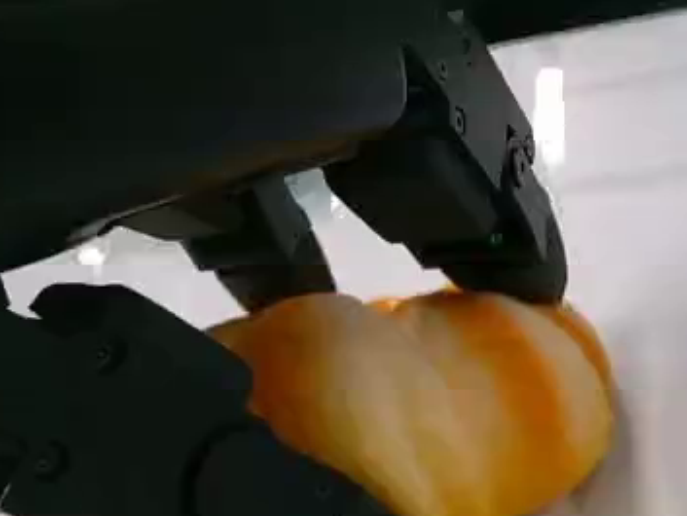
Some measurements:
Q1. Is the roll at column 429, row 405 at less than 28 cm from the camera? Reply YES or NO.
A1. YES

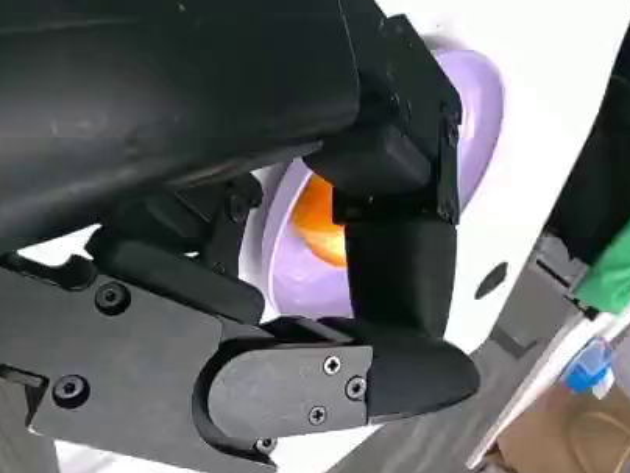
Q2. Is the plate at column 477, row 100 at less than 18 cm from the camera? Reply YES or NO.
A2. NO

